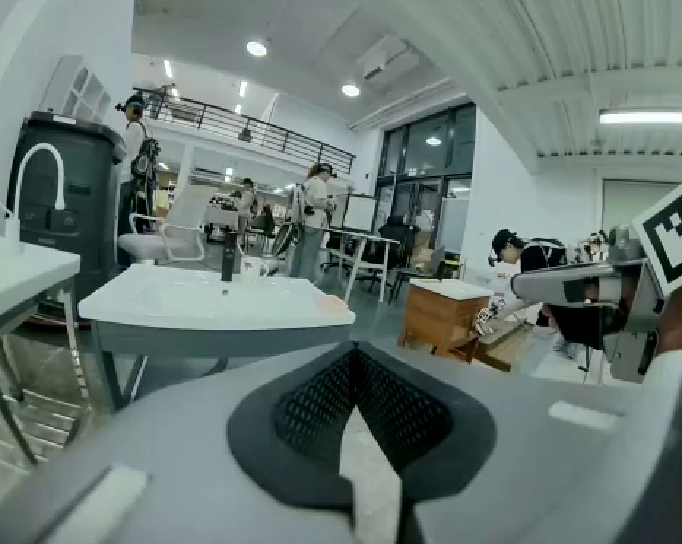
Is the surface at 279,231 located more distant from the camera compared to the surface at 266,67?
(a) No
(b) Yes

a

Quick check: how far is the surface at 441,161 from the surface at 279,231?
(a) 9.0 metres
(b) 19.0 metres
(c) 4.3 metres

c

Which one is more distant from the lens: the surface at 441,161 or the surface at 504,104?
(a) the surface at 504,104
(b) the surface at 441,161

b

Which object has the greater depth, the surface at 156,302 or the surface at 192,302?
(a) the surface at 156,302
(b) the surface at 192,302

b

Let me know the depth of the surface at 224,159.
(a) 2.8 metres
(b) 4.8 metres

b

